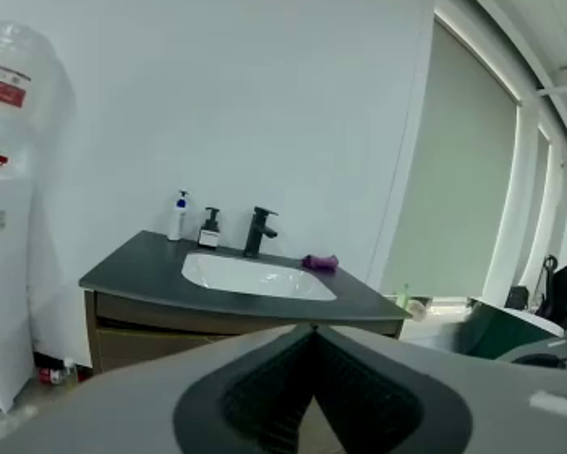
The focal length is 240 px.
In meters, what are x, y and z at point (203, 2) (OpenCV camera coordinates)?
(-0.336, -0.858, 0.714)

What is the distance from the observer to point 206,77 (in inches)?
31.04

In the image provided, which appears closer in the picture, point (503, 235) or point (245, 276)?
point (245, 276)

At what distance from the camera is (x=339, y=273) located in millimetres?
964

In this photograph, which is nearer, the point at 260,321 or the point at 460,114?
the point at 260,321

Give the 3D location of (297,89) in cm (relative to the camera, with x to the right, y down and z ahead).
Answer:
(4.8, -55.2, 89.6)

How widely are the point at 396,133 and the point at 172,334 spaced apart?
47.38 inches

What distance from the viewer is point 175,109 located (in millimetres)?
783

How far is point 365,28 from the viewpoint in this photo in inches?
36.55

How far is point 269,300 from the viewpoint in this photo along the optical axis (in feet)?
1.86

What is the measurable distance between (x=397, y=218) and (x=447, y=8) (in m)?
1.75

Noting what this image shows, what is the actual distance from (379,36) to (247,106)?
801 mm

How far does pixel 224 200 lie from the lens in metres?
0.90

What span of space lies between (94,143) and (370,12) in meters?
1.36

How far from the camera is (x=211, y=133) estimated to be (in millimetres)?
837

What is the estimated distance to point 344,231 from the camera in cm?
107.5

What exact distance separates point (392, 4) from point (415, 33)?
0.21m

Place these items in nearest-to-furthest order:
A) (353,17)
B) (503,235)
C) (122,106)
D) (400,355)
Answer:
1. (400,355)
2. (122,106)
3. (353,17)
4. (503,235)

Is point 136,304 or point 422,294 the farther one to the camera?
point 422,294

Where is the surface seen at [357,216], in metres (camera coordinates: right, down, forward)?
(0.337, -0.047, 1.084)

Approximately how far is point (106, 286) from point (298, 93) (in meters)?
0.91

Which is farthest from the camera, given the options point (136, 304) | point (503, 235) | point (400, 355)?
point (503, 235)

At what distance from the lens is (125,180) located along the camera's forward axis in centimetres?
78.1
